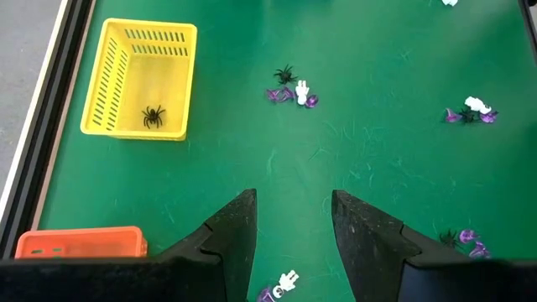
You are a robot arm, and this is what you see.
Prompt: To get the black spider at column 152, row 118 centred in the shot as soon as possible, should the camera turn right or left?
Response: Left

Prompt: Which side of the frame should the arm head for if it wants to avoid the black spider: left or right?
Response: Right

